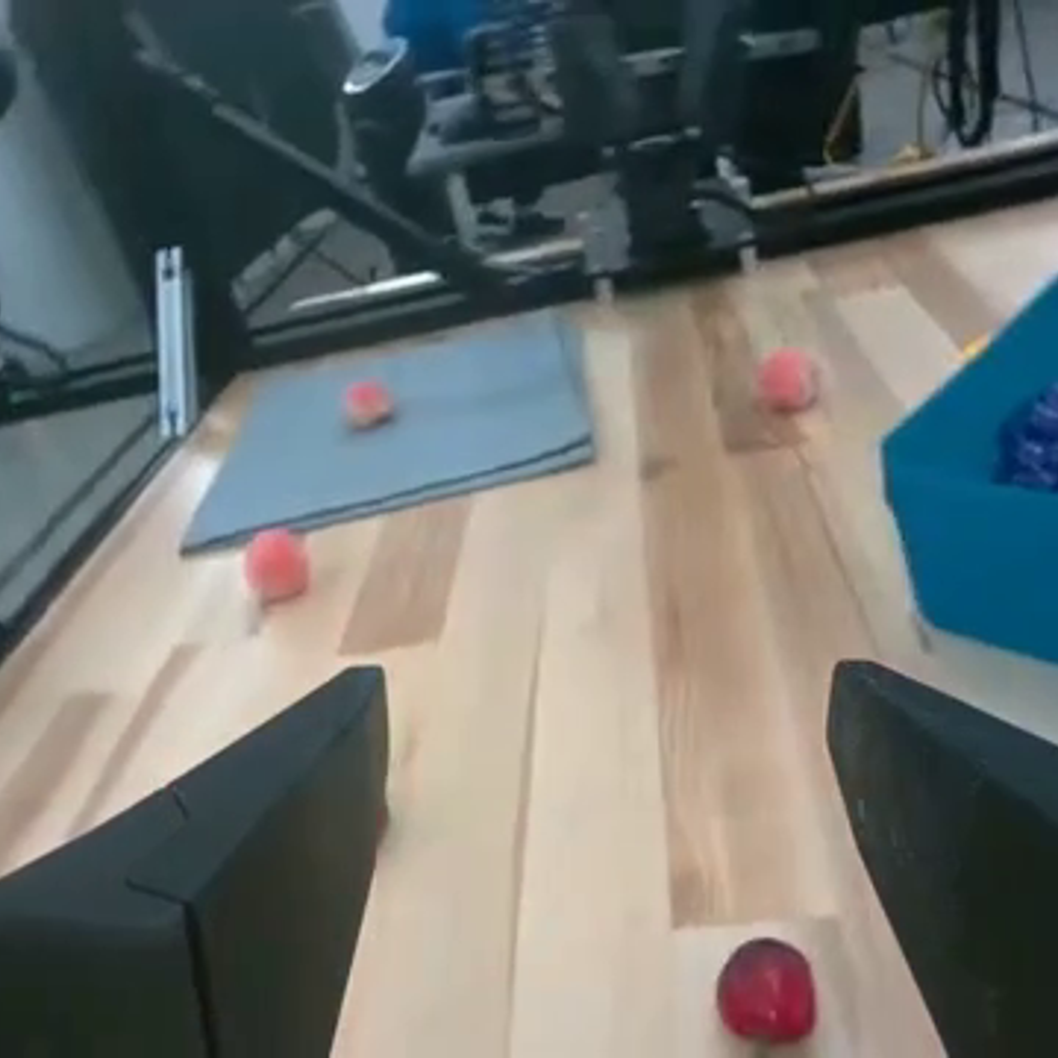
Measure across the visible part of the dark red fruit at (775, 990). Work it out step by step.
Actual size ≈ 2.1 cm
Edge pixels: (718, 990), (812, 990)
Size in pixels = 812 - 718 = 94 px
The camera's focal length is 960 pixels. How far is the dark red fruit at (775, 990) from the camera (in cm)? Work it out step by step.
Distance from the camera = focal length × actual size / size in pixels = 960 × 2.1 / 94 = 21.4 cm
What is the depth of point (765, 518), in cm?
41.4
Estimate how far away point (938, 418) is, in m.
0.333
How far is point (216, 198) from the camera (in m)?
0.709
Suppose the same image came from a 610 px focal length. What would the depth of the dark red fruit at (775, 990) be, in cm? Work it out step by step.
Distance from the camera = focal length × actual size / size in pixels = 610 × 2.1 / 94 = 13.6 cm
